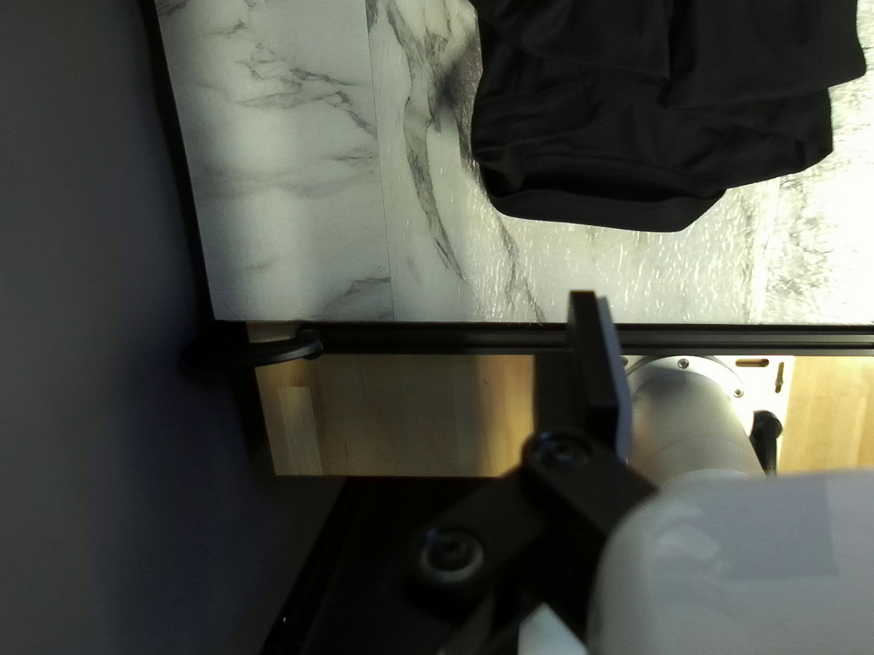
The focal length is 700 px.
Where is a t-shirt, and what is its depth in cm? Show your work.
Pixel: (667, 60)
Edges: (476, 94), (827, 94)
Size in the image = 827 - 476 = 351 px
Physical size: about 24.8 cm
Depth = focal length * physical size / size in the image = 700 * 24.8 / 351 = 49.5 cm
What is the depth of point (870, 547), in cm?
6.8
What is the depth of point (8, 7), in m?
0.41
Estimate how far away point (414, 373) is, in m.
0.62
